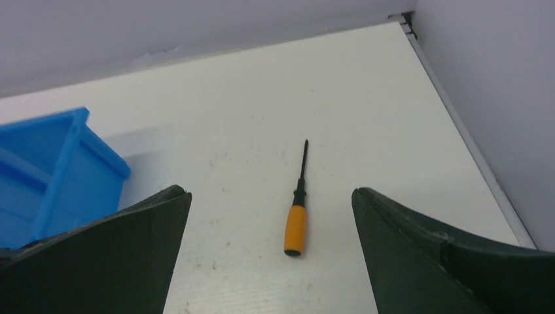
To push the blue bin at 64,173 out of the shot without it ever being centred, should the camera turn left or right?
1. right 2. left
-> 1
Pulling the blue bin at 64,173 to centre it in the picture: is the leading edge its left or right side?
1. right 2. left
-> 1
